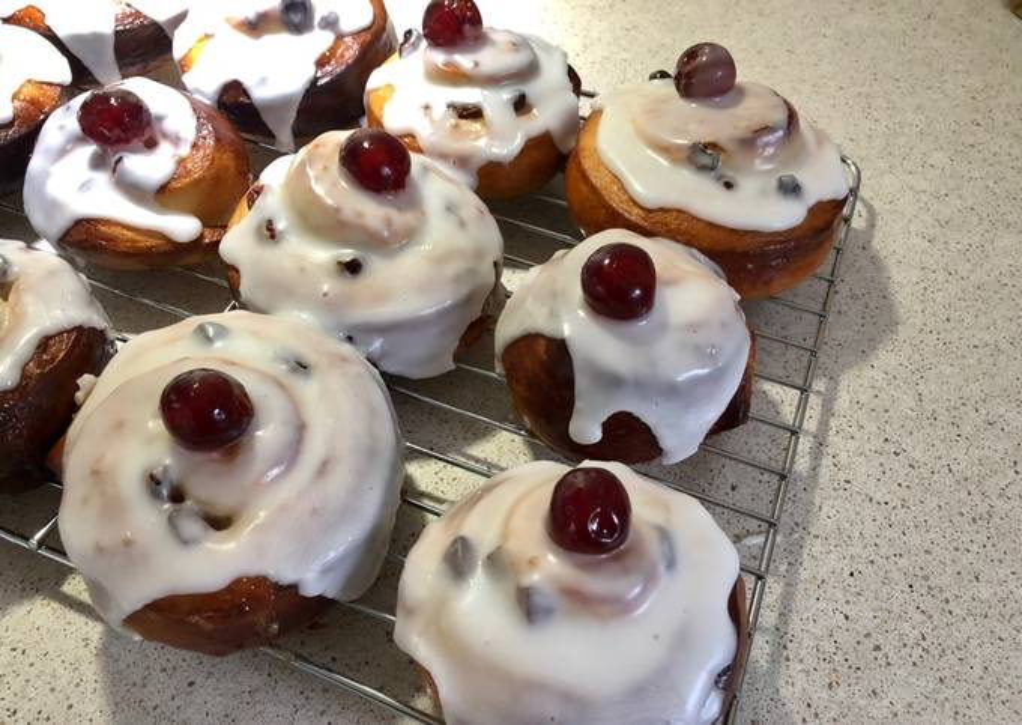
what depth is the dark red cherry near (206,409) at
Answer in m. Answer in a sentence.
The dark red cherry near (206,409) appears at a camera distance of 0.347 m.
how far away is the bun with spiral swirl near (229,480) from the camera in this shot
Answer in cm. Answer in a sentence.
From where the picture was taken, the bun with spiral swirl near (229,480) is about 35.7 cm away.
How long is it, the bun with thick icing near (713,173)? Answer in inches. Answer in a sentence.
In real life, the bun with thick icing near (713,173) is about 3.3 in long.
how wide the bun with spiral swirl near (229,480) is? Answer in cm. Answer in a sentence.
The real-world width of the bun with spiral swirl near (229,480) is close to 9.0 cm.
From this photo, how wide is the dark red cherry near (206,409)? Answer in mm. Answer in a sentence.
The breadth of the dark red cherry near (206,409) is about 23 mm.
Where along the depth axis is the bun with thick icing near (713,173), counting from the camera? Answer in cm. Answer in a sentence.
Looking through the camera, the bun with thick icing near (713,173) is about 43.6 cm away.
